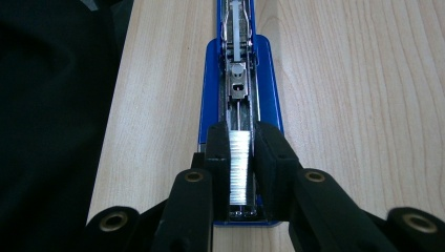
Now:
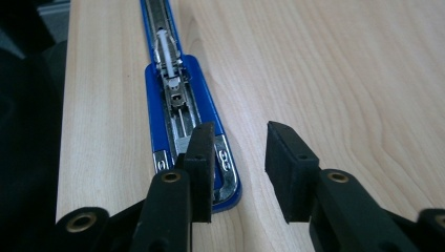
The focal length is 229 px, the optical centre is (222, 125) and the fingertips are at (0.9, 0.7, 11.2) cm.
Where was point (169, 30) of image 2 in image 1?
[244, 2]
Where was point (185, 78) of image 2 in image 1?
[251, 63]
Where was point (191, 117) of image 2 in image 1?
[250, 113]
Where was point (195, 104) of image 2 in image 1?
[257, 98]
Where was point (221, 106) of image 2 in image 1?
[286, 104]
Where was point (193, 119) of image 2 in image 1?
[252, 116]
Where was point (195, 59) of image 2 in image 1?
[267, 41]
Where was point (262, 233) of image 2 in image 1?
out of view
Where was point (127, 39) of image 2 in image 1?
[195, 4]
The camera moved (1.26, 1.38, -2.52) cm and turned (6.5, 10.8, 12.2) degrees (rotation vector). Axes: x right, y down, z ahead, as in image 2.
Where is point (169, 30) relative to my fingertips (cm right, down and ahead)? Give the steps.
In image 1: (244, 2)
Lens distortion: small
Without the rotation = (244, 2) rotated by (-6.5, -10.8, -12.2) degrees = (178, 35)
Shift in x = 178 - 169 = 9 px, too small to triangulate
Estimated depth: about 18.7 cm
Right of the camera = (x - centre x) * depth / focal length = (169 - 222) * 18.7 / 229 = -4.3 cm
Down from the camera = (y - centre y) * depth / focal length = (30 - 125) * 18.7 / 229 = -7.8 cm
Offset = (right, down, depth) - fingertips = (-4.3, -7.8, 18.7) - (0.9, 0.7, 11.2) = (-5.2, -8.5, 7.5) cm
Between the fingers? no
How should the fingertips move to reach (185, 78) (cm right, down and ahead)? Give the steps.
In image 1: (251, 63)
Lens distortion: small
Without the rotation = (251, 63) rotated by (-6.5, -10.8, -12.2) degrees = (197, 90)
Shift in x = 197 - 185 = 12 px
Pixels from centre = 197 - 222 = -25 px
Depth = (focal length * move right - pixels from centre * move ahead) / shift = (229 * 1.26 - (-25) * (-2.52)) / 12 = (288.54 - 63) / 12 = 225.54 / 12 = 18.8 cm
Right of the camera = (x - centre x) * depth / focal length = (185 - 222) * 18.8 / 229 = -3.0 cm
Down from the camera = (y - centre y) * depth / focal length = (78 - 125) * 18.8 / 229 = -3.9 cm
Offset = (right, down, depth) - fingertips = (-3.0, -3.9, 18.8) - (0.9, 0.7, 11.2) = (-3.9, -4.6, 7.6) cm
Between the fingers? no
